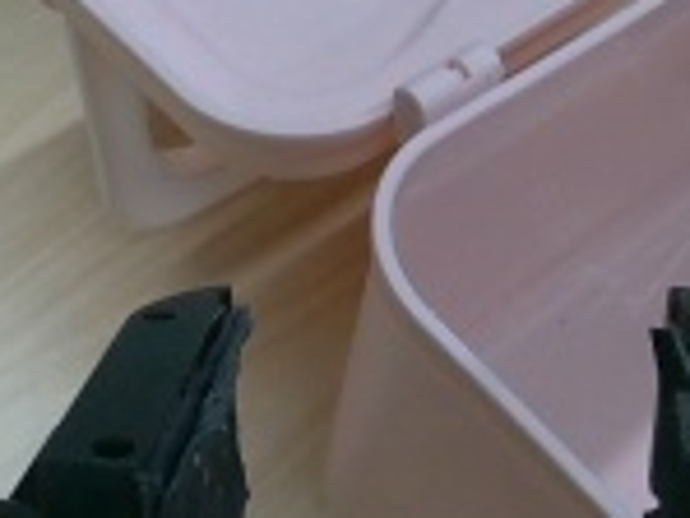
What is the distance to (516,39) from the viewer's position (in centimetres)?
19.9

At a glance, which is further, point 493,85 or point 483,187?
point 483,187

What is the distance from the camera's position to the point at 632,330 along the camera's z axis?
306 mm

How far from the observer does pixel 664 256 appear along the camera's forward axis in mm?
322

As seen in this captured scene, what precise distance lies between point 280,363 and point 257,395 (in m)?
0.012

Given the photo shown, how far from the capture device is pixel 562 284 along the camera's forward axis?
0.311m

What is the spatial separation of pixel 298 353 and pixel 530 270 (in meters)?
0.074

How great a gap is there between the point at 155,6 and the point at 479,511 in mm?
126

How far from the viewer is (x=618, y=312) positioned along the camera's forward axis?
1.015 feet

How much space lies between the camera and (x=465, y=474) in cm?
17.4

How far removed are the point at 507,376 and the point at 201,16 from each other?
0.134 metres

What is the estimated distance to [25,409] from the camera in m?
0.269

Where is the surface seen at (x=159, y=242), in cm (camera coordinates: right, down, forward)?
(-5.5, -0.4, 30.3)

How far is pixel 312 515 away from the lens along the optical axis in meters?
0.264

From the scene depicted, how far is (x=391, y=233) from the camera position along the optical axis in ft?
0.563

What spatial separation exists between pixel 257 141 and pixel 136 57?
0.037m

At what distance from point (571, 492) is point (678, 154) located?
0.194 metres

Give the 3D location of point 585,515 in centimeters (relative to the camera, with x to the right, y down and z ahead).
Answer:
(3.6, 3.8, 14.6)

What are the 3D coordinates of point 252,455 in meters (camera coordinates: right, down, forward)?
(-0.025, 0.054, 0.270)
